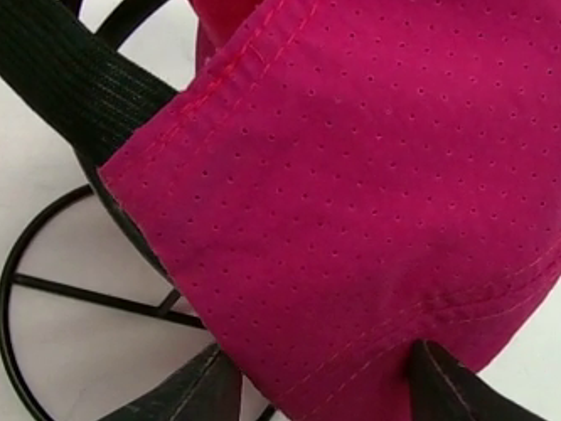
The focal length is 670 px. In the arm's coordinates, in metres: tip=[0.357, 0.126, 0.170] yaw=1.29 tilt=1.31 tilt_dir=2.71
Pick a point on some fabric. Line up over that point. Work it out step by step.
Fabric: pixel (379, 170)
Where the gripper would land: (312, 343)
Offset right in the picture ≈ -0.011 m (as if seen from straight overhead; perspective puts the point's pixel right of the landing spot)
Offset up in the picture ≈ 0.019 m
Picture right, in the arm's axes = (cos(yaw), sin(yaw)) = (cos(1.29), sin(1.29)) = (0.277, 0.961)
Picture up, in the arm's axes = (-sin(yaw), cos(yaw)) = (-0.961, 0.277)
Move = offset right × picture right + offset up × picture up = -0.011 × (0.277, 0.961) + 0.019 × (-0.961, 0.277) = (-0.021, -0.005) m
New position = tip + move = (0.357, 0.126) + (-0.021, -0.005) = (0.336, 0.121) m
Length of the move = √((-0.021)² + (-0.005)²) = 0.022 m
Lined up before moving (within 0.02 m)? 0.022 ≥ 0.02, so no
